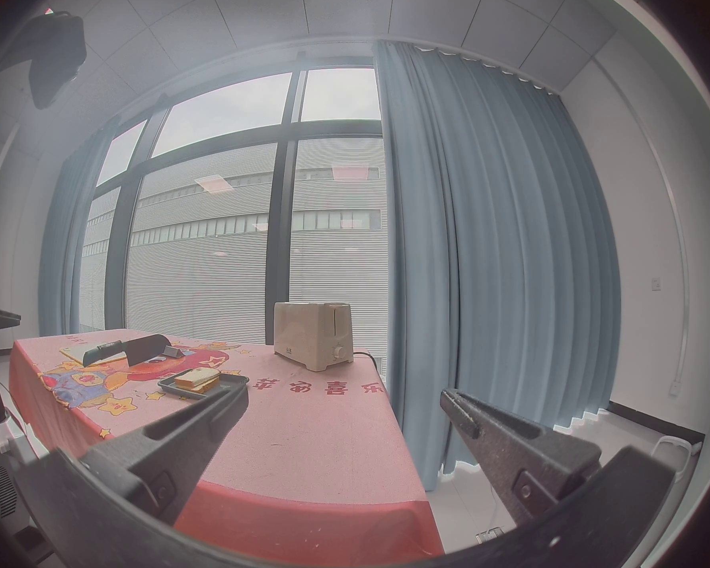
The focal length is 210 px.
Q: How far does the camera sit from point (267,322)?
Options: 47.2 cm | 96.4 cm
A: 96.4 cm
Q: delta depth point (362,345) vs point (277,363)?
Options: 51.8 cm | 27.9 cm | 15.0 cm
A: 51.8 cm
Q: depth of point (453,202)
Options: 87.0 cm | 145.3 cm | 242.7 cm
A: 87.0 cm
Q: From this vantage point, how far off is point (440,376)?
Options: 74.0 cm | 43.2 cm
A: 74.0 cm
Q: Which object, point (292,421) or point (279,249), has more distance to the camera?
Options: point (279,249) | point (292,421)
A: point (279,249)
